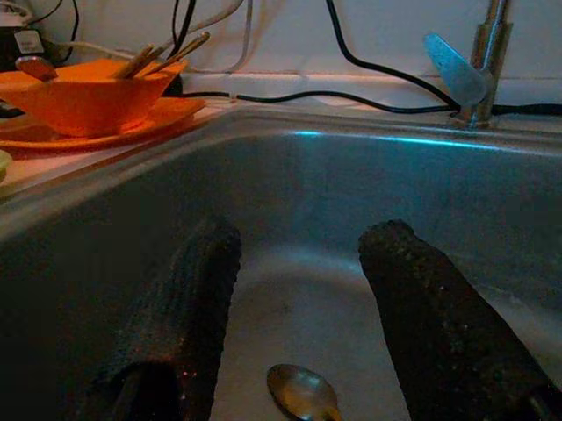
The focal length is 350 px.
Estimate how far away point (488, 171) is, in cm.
30.2
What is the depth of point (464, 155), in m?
0.31
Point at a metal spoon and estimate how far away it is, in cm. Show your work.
Pixel: (304, 391)
Endpoints: (270, 392), (335, 392)
Span in pixels = 335 - 270 = 65 px
Actual span ≈ 5.6 cm
Depth = focal length * actual span / span in pixels = 350 * 5.6 / 65 = 30.2 cm
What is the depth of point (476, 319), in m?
0.06
